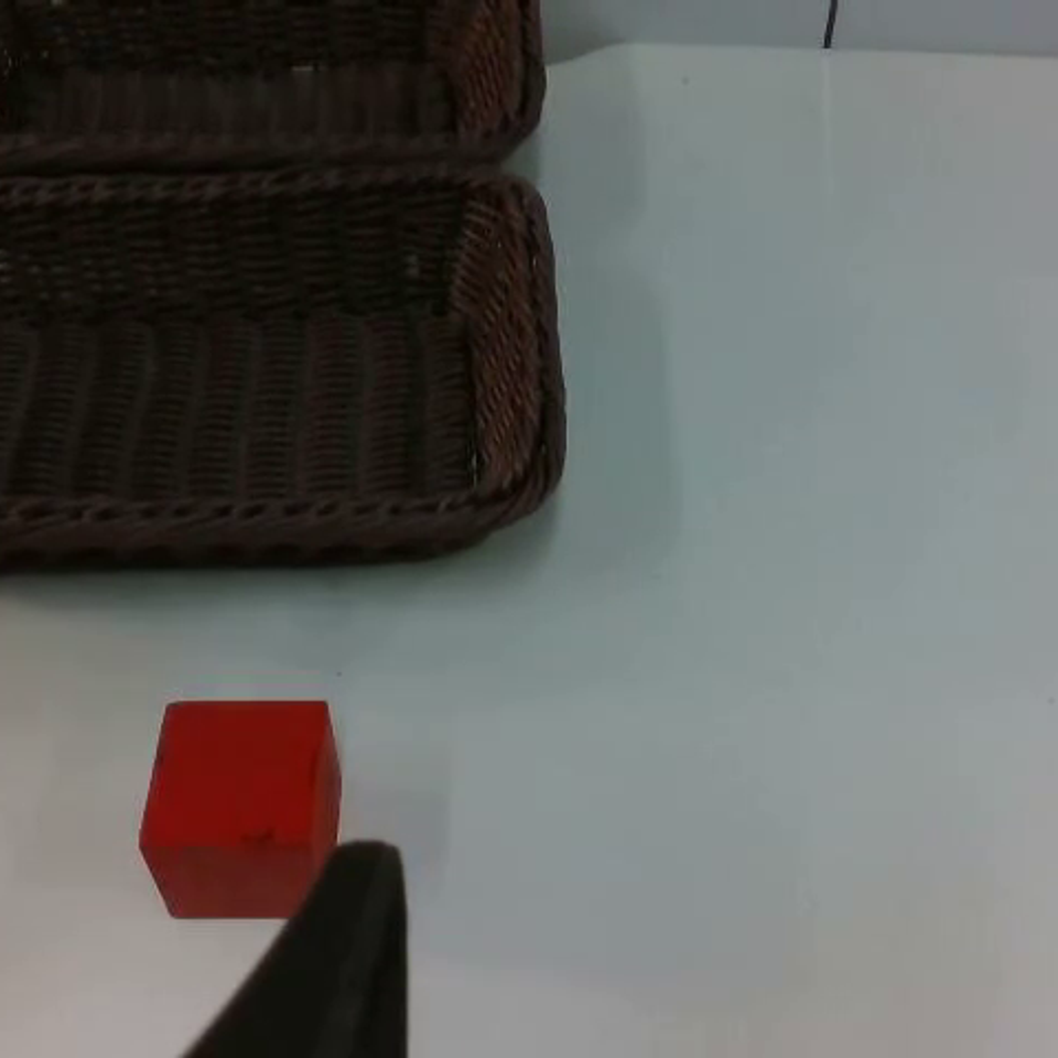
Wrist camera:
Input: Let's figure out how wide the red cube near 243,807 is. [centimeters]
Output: 5.8 cm.
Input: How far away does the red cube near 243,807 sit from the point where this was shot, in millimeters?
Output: 382 mm.
